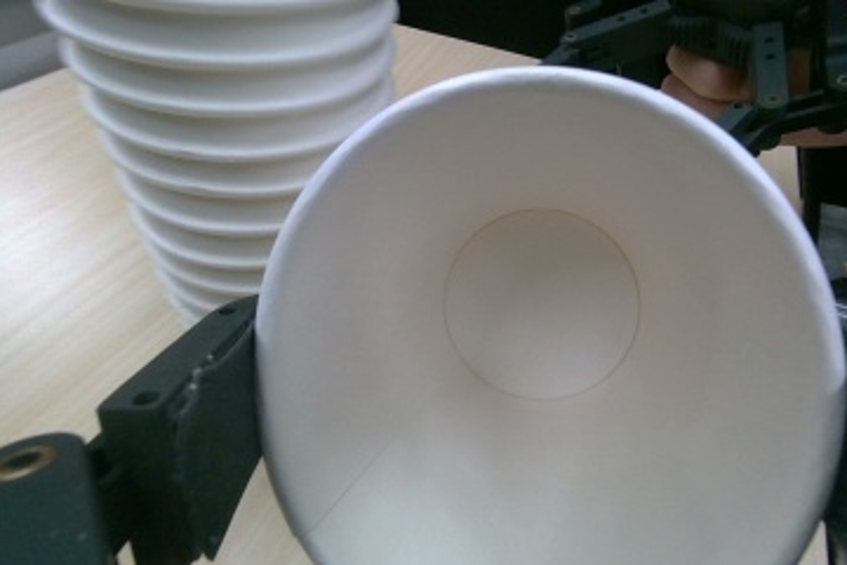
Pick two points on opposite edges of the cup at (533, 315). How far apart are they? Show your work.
True size ≈ 7.8 cm
Endpoints: (257, 317), (833, 313)
Size in the image = √((833 - 257)² + (317 - 313)²) = 576 px
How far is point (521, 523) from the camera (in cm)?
8.7
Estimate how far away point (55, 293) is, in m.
0.27
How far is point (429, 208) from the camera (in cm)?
8.9
